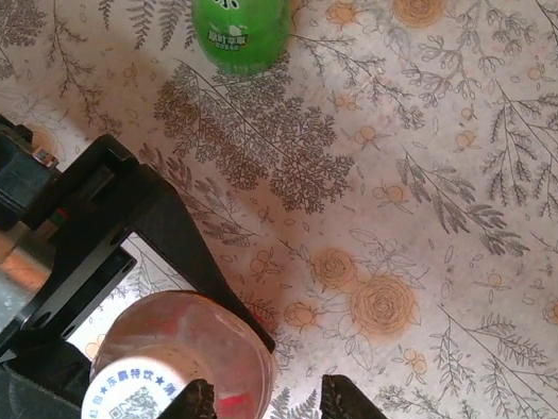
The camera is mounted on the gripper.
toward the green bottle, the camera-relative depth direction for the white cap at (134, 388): farther
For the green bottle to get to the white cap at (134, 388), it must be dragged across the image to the left.
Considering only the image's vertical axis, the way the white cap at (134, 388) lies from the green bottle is down.
